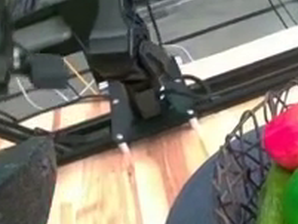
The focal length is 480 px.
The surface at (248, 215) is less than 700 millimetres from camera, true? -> Yes.
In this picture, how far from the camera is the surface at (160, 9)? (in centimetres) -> 357.3 centimetres.
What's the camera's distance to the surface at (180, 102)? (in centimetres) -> 70.7 centimetres.
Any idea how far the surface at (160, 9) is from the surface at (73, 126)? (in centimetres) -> 292.5 centimetres.
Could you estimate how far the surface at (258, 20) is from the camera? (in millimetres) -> 2919 millimetres.
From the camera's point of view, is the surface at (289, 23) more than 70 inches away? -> Yes.
